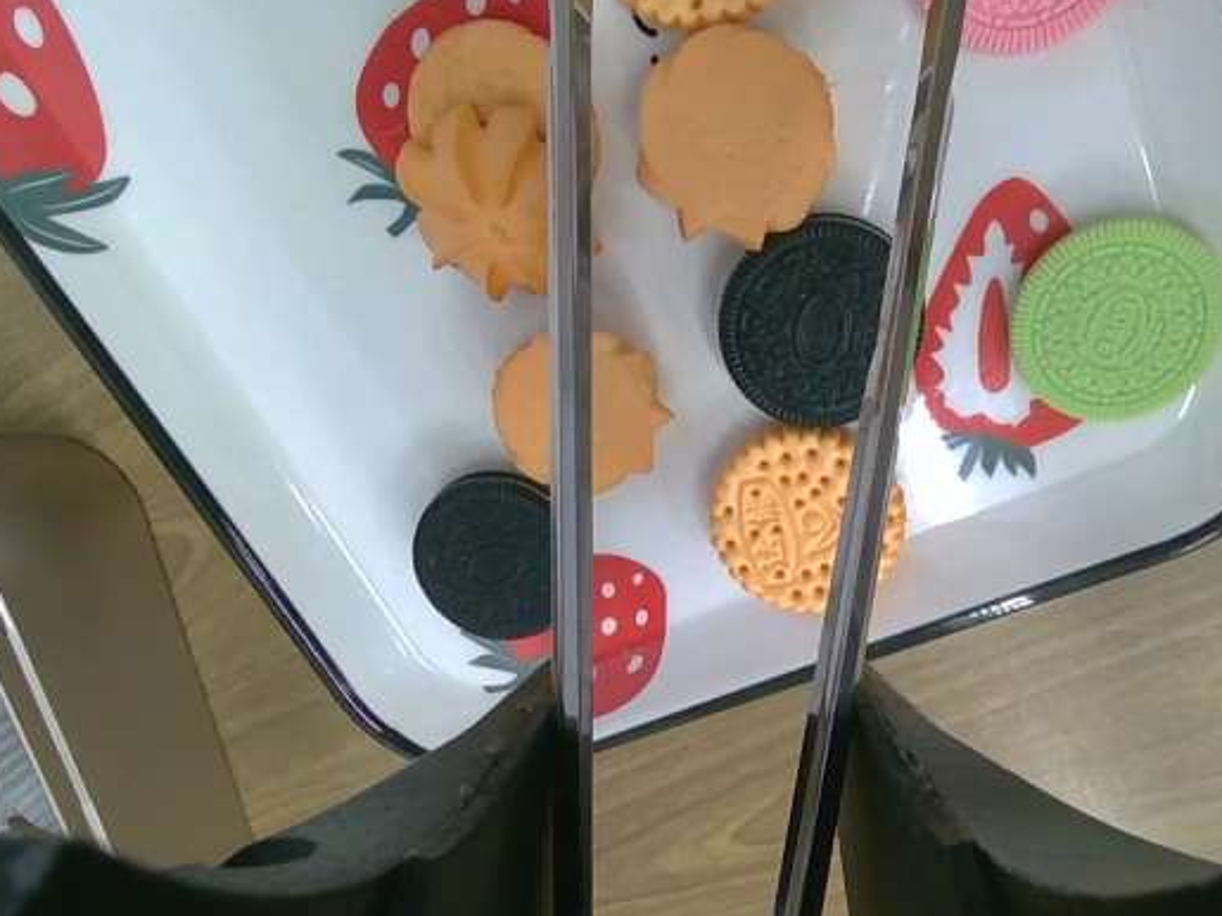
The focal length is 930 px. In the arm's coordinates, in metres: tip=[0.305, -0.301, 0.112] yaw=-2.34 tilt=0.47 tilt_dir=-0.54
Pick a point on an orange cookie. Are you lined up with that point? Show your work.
Orange cookie: at (779, 506)
Where the gripper would land: (747, 497)
Error right in the image ~ 0.008 m
Error up in the image ~ -0.002 m
Image right, in the arm's axes = (cos(yaw), sin(yaw)) = (cos(-2.34), sin(-2.34)) = (-0.696, -0.718)
Image up, in the arm's axes = (-sin(yaw), cos(yaw)) = (0.718, -0.696)
Move = error right * image right + error up * image up = 0.008 * (-0.696, -0.718) + (-0.002) * (0.718, -0.696) = (-0.007, -0.004) m
New position = tip + move = (0.305, -0.301) + (-0.007, -0.004) = (0.298, -0.305) m
Length of the move = sqrt((-0.007)**2 + (-0.004)**2) = 0.008 m
Lined up (within 0.02 m)? 0.008 < 0.02, so yes
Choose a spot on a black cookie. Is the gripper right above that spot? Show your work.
Black cookie: at (482, 535)
Where the gripper would land: (747, 497)
Error right in the image ~ -0.068 m
Error up in the image ~ -0.013 m
Image right, in the arm's axes = (cos(yaw), sin(yaw)) = (cos(-2.34), sin(-2.34)) = (-0.696, -0.718)
Image up, in the arm's axes = (-sin(yaw), cos(yaw)) = (0.718, -0.696)
Move = error right * image right + error up * image up = -0.068 * (-0.696, -0.718) + (-0.013) * (0.718, -0.696) = (0.038, 0.058) m
New position = tip + move = (0.305, -0.301) + (0.038, 0.058) = (0.343, -0.243) m
Length of the move = sqrt(0.038**2 + 0.058**2) = 0.069 m
Lined up (within 0.02 m)? 0.069 >= 0.02, so no
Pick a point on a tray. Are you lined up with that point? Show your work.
Tray: at (198, 205)
Where the gripper would land: (747, 497)
Error right in the image ~ -0.135 m
Error up in the image ~ 0.067 m
Image right, in the arm's axes = (cos(yaw), sin(yaw)) = (cos(-2.34), sin(-2.34)) = (-0.696, -0.718)
Image up, in the arm's axes = (-sin(yaw), cos(yaw)) = (0.718, -0.696)
Move = error right * image right + error up * image up = -0.135 * (-0.696, -0.718) + 0.067 * (0.718, -0.696) = (0.142, 0.050) m
New position = tip + move = (0.305, -0.301) + (0.142, 0.050) = (0.447, -0.251) m
Length of the move = sqrt(0.142**2 + 0.050**2) = 0.151 m
Lined up (within 0.02 m)? 0.151 >= 0.02, so no
